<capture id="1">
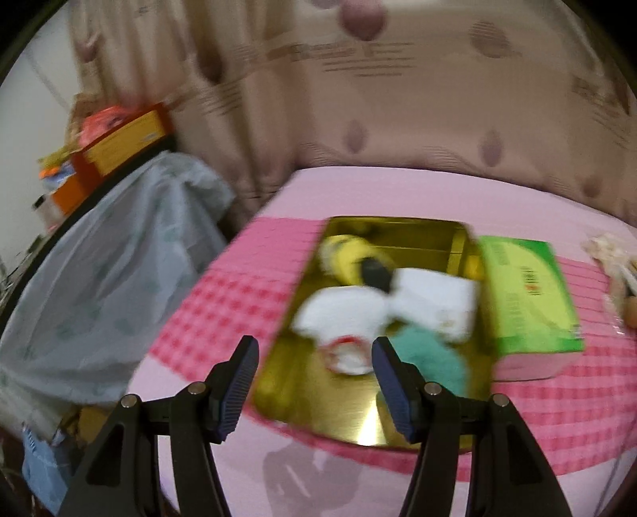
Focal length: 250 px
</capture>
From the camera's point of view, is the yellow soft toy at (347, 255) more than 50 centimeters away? No.
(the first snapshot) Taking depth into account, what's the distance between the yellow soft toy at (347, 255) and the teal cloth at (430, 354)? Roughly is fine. About 14 centimeters.
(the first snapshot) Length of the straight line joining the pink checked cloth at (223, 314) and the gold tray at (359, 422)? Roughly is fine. About 20 centimeters.
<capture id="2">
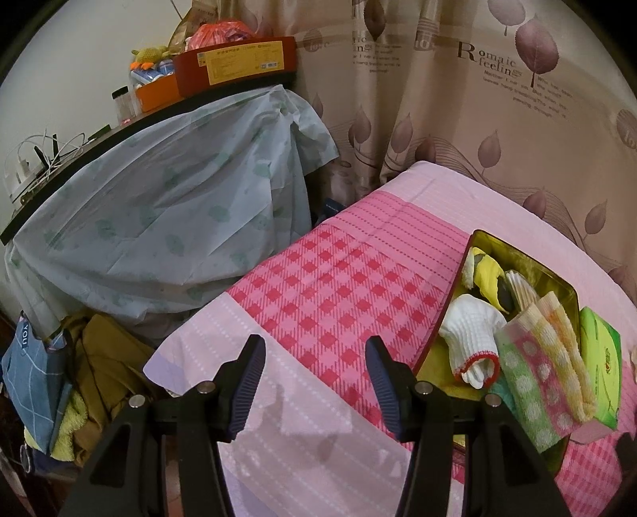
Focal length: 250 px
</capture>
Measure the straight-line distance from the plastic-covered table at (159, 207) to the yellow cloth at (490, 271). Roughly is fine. About 67 centimeters.
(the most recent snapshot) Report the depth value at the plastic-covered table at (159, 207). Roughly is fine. About 51 centimeters.
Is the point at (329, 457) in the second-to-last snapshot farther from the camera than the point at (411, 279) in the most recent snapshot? No.
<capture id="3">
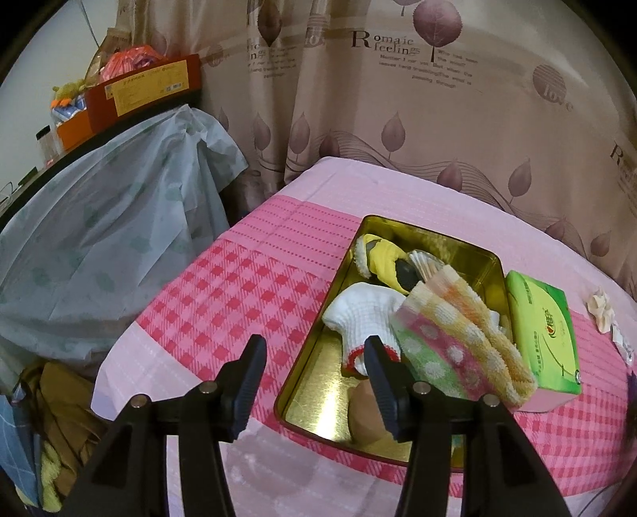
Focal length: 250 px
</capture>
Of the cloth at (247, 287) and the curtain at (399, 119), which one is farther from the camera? The curtain.
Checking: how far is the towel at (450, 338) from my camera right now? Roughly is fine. About 14 centimeters.
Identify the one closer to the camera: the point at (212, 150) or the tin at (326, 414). The tin at (326, 414).
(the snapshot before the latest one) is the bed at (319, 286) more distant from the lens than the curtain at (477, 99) No.
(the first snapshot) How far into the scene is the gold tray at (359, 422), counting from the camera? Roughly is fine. About 17 centimeters.
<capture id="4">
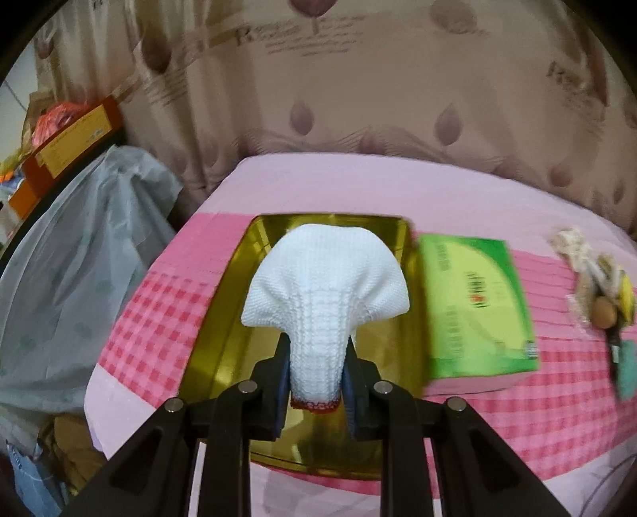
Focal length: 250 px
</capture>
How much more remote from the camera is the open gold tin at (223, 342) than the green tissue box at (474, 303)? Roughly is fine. About 6 centimeters.
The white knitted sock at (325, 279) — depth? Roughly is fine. About 11 centimeters.
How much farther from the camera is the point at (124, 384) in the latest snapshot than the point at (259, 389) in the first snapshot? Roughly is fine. 3 centimeters.
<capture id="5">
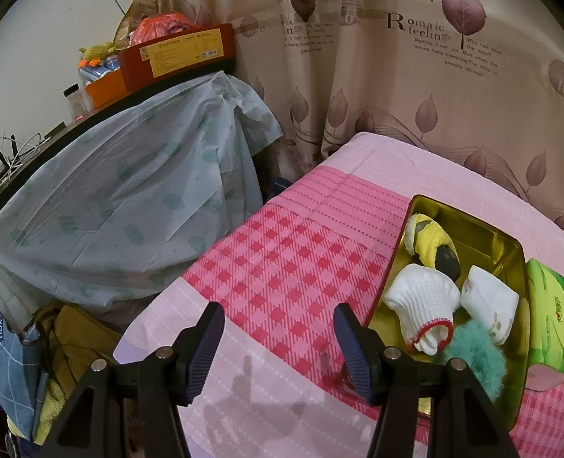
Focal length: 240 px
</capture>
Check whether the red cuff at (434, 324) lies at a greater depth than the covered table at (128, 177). No.
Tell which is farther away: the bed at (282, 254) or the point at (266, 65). The point at (266, 65).
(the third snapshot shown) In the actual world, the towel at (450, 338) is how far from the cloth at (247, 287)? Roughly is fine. About 21 centimeters.
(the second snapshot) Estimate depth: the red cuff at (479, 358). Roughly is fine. About 15 centimeters.
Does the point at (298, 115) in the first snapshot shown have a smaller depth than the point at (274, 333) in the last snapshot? No.
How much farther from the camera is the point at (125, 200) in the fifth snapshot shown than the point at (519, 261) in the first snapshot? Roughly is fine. 37 centimeters.
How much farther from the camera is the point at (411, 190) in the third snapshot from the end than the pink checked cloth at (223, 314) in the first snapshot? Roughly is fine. 14 centimeters.
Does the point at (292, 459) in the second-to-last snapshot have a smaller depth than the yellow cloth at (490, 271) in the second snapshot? Yes.
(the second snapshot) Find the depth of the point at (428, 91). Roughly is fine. About 36 centimeters.
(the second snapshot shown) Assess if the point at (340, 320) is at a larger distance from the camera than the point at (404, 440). Yes.
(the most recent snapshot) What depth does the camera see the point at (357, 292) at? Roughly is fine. About 23 centimeters.
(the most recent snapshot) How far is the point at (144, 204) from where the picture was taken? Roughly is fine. About 57 centimeters.
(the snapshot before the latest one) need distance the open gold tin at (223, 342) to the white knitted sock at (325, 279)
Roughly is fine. About 15 centimeters.
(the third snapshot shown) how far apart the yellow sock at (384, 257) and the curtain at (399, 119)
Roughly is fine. About 35 centimeters.
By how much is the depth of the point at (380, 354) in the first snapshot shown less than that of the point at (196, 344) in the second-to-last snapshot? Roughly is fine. 7 centimeters.
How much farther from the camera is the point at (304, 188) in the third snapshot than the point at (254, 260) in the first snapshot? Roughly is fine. 7 centimeters.
